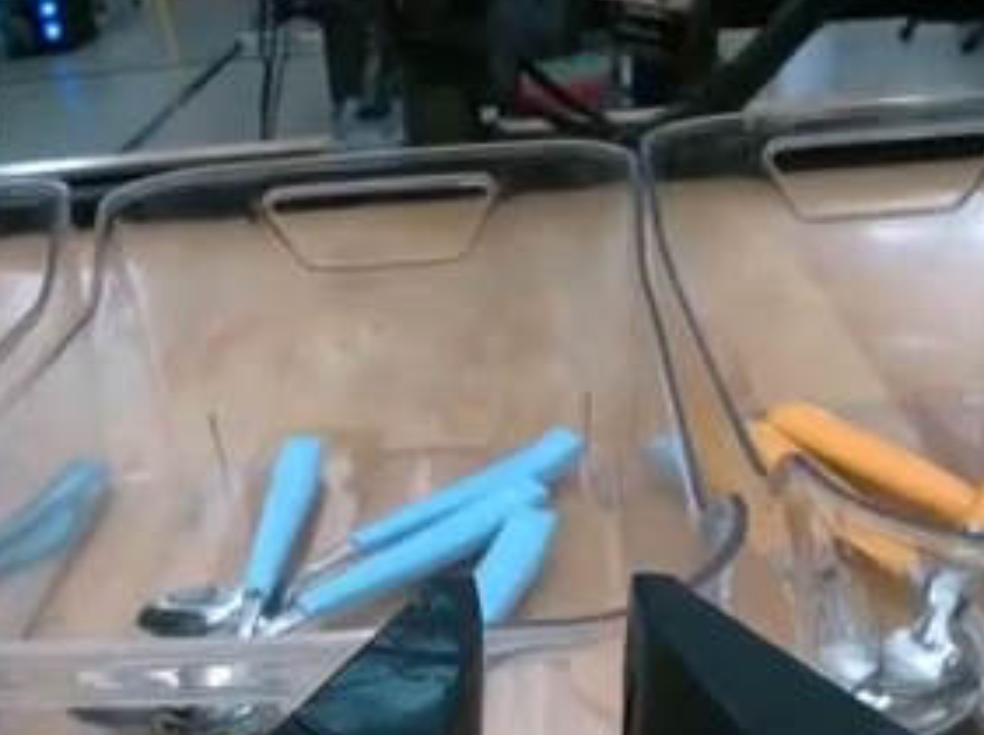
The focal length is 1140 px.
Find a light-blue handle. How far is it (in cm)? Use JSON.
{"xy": [456, 533], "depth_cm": 35.0}
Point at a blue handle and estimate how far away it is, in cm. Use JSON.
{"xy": [544, 463], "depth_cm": 38.5}
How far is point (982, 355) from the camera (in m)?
0.438
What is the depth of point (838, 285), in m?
0.505
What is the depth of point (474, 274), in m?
0.551
